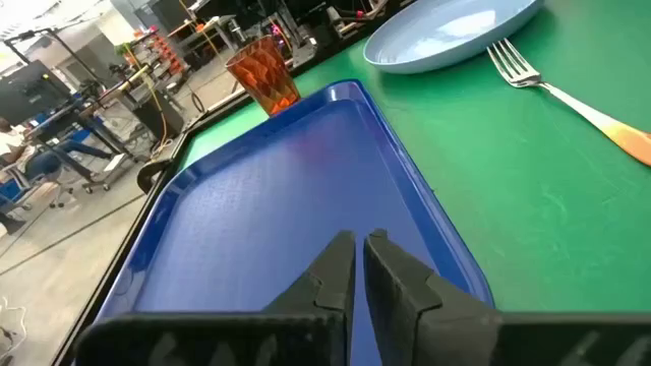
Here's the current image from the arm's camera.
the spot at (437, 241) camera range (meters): 0.196
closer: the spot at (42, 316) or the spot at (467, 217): spot at (467, 217)
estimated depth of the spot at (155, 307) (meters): 0.291
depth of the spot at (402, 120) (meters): 0.298
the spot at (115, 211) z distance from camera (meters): 2.564
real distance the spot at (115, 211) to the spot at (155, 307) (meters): 2.735
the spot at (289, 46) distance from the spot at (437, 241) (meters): 0.530
